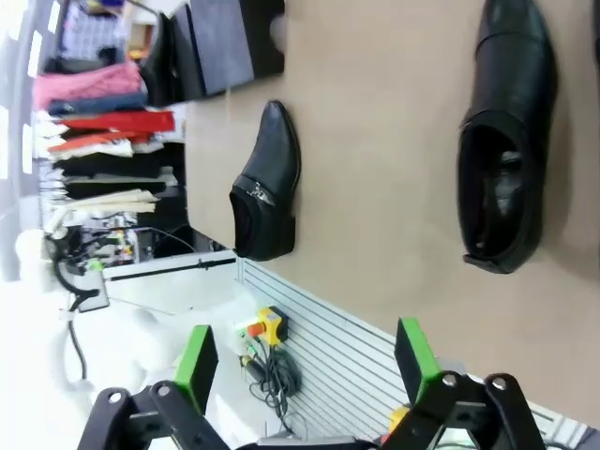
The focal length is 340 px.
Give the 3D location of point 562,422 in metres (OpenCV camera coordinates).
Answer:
(0.390, 0.286, 0.337)

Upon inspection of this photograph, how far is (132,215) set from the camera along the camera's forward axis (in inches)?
101.59

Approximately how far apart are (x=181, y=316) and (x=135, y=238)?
2.358 metres

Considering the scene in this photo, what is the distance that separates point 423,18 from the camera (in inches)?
13.00

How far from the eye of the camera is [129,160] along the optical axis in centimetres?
182.4

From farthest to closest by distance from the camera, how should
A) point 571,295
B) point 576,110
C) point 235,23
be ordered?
1. point 235,23
2. point 571,295
3. point 576,110

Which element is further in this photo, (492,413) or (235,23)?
(235,23)

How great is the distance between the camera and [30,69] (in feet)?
14.934

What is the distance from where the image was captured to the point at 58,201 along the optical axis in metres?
1.701

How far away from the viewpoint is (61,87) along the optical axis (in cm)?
147.7

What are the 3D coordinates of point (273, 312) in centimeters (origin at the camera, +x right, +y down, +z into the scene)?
(-7.5, 22.5, 91.4)

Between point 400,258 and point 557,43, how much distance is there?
0.311 metres

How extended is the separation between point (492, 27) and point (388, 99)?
17.5 centimetres

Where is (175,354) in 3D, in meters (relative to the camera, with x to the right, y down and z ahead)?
(-0.336, 0.334, 0.834)

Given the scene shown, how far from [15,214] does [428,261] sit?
663.9 centimetres

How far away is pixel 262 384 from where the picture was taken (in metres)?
1.015

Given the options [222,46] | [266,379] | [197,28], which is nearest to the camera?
[222,46]

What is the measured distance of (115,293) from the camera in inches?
43.57

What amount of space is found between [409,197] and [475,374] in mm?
228

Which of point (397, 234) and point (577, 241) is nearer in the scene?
point (577, 241)

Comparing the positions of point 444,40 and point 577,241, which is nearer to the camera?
point 577,241

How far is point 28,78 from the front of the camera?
4.438m

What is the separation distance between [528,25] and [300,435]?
1.117 m
